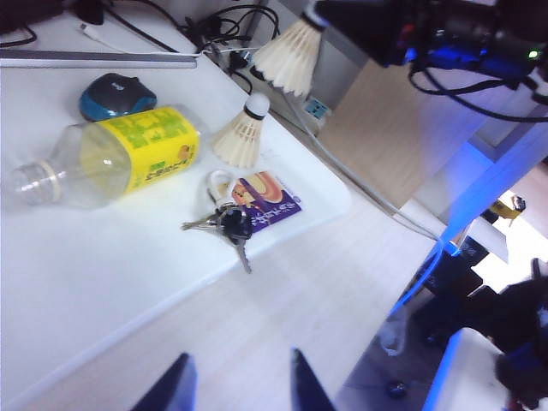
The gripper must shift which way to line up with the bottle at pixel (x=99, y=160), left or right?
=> Left
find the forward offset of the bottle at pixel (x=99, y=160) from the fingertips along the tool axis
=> Approximately 212 mm
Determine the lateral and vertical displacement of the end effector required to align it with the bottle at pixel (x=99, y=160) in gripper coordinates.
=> Left 131 mm, then down 34 mm
